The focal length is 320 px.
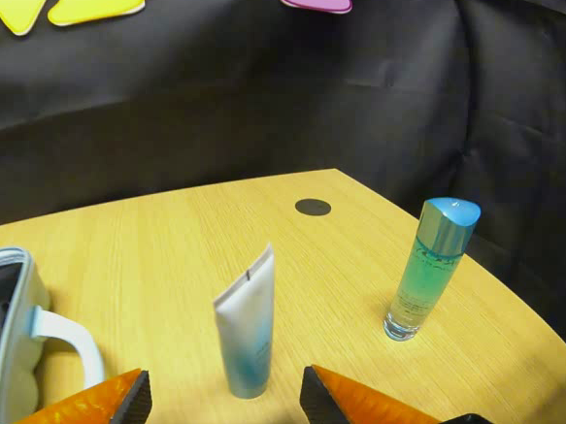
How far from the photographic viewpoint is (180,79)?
0.401 m

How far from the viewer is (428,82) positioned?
569mm

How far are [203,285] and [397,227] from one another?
275 millimetres

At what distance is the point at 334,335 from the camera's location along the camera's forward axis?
0.240 meters

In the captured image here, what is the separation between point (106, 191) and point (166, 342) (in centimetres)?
33.0

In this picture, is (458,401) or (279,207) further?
(279,207)

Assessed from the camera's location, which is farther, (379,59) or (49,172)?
(379,59)

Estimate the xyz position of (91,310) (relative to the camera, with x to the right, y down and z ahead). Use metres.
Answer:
(-0.179, 0.104, 0.236)

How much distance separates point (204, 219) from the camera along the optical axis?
398 mm

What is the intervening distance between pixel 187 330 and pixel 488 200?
0.653 meters

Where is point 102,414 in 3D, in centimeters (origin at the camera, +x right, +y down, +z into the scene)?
(-6.2, 8.2, 7.3)

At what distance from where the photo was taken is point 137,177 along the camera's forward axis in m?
0.446

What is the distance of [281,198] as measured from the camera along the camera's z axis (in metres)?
0.462

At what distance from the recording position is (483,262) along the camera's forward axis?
0.613m

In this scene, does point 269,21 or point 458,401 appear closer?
point 458,401

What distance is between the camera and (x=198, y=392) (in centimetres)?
17.7

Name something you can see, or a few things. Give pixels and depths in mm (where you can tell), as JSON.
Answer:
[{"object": "upright tube", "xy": [248, 326]}, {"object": "worktop", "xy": [192, 232], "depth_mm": 369}]

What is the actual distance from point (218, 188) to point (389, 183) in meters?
0.383
